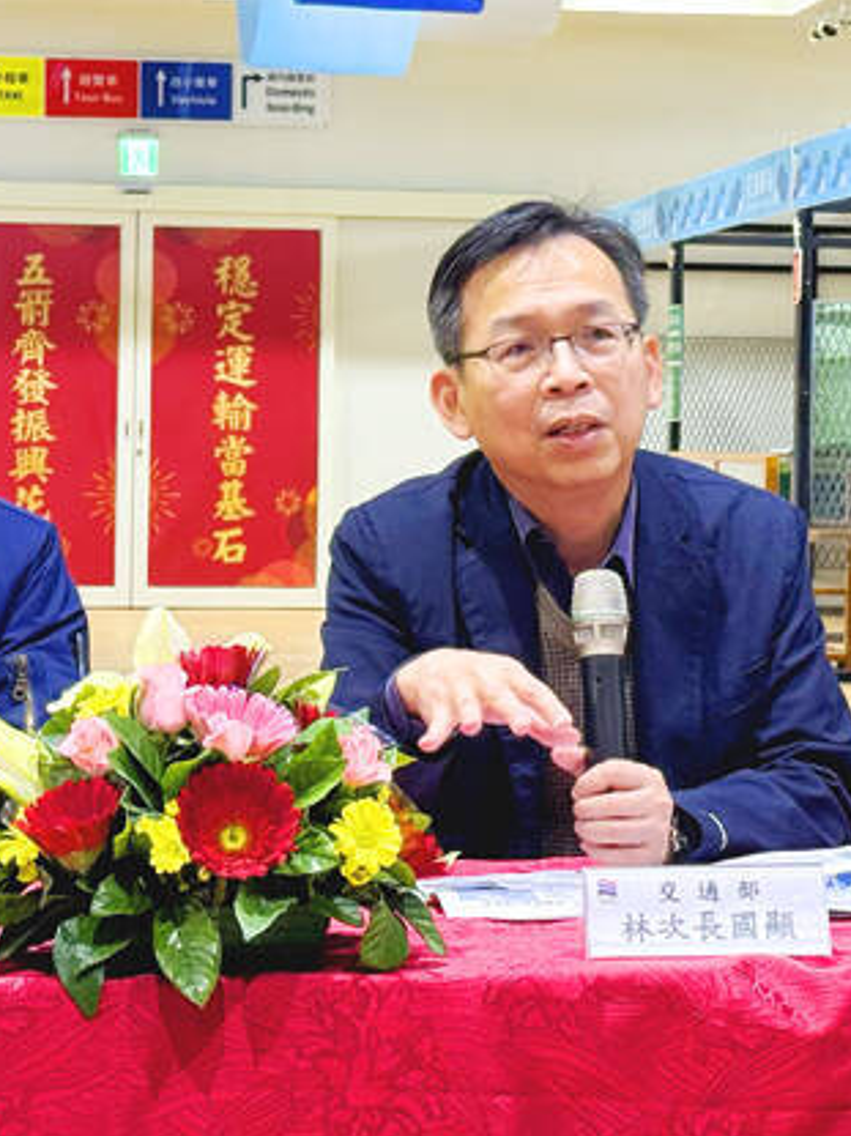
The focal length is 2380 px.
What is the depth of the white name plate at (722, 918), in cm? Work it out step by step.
Edges: (582, 915), (829, 912)
Physical size: about 18.7 cm
Size in pixels = sqrt((829 - 582)^2 + (915 - 912)^2) = 247 px
Depth = focal length * physical size / size in pixels = 2380 * 18.7 / 247 = 180.2 cm
